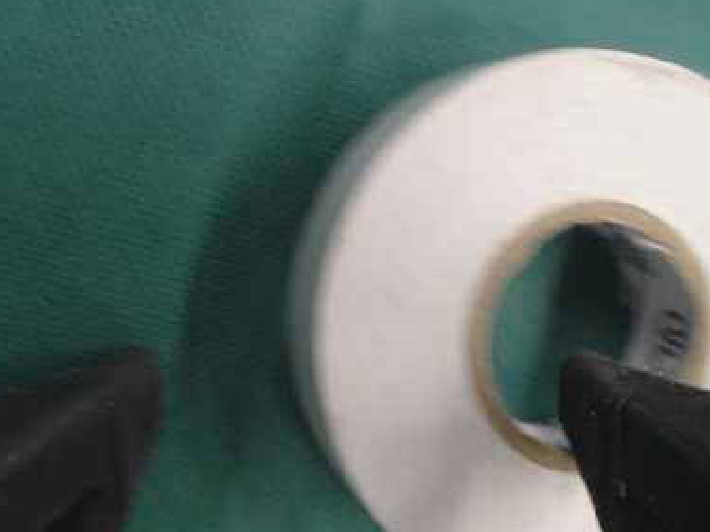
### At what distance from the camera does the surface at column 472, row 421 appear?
Somewhere near 0.159 metres.

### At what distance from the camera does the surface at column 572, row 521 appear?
Somewhere near 0.165 metres.

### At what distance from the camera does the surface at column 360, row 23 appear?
Somewhere near 0.170 metres.

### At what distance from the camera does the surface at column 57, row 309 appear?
Somewhere near 0.161 metres.

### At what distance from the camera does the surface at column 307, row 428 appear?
Somewhere near 0.172 metres.

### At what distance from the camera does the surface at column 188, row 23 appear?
Somewhere near 0.163 metres.

